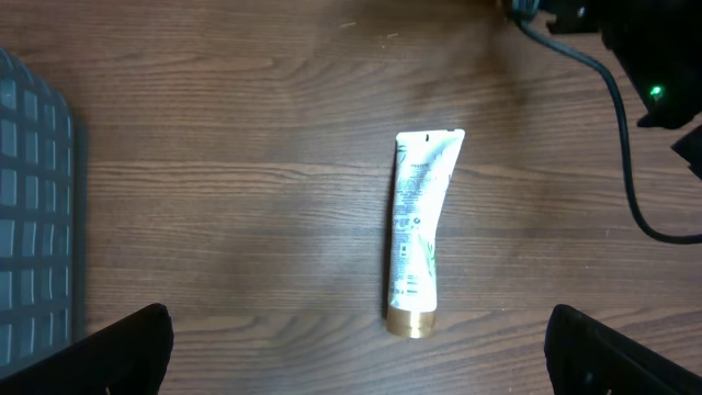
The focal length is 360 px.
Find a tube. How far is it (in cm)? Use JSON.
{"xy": [428, 148], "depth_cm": 37.3}
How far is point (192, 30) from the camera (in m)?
0.406
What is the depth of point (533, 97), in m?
0.427
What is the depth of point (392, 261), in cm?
35.6
